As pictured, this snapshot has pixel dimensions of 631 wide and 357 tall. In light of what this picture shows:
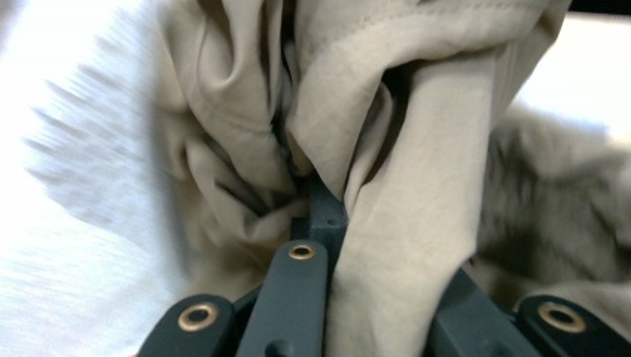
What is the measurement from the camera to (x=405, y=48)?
6.3 centimetres

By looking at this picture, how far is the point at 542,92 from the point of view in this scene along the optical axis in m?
0.271

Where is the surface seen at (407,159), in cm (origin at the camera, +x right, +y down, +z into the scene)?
(1.8, -0.4, 6.4)

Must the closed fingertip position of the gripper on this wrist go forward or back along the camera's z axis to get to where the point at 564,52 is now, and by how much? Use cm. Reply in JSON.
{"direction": "forward", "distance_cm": 19.8}

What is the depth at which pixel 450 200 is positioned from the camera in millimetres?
60

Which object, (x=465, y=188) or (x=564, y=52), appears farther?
(x=564, y=52)

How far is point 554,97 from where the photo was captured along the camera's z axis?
266mm

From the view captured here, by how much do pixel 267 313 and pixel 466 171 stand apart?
4.5cm

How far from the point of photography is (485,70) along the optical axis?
0.211 ft

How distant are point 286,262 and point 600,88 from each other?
1.073 ft

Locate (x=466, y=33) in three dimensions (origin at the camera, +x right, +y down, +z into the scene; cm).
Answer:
(2.8, -2.7, 6.0)

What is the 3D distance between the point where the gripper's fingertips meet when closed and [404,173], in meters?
0.051

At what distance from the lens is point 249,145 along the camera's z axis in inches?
3.54

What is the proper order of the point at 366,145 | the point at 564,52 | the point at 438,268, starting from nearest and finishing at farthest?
the point at 438,268 < the point at 366,145 < the point at 564,52

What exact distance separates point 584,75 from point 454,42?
31.3 cm

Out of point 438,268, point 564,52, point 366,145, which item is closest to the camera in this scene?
point 438,268

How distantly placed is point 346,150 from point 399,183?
18mm

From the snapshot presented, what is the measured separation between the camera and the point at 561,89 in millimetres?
272

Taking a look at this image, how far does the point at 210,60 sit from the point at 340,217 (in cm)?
5.1

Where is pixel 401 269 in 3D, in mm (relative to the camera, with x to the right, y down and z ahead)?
(16, 17, 60)

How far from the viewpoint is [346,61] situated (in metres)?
0.069

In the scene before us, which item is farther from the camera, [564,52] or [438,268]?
[564,52]

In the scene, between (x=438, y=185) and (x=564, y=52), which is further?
(x=564, y=52)

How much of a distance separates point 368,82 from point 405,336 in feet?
0.160

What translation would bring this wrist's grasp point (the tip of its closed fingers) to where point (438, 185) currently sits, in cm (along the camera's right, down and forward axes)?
(1.4, -0.6, -5.2)

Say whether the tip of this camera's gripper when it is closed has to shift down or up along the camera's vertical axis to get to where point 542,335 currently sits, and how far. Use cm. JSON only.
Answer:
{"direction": "down", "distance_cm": 1.8}

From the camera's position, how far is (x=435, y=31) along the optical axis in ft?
0.200
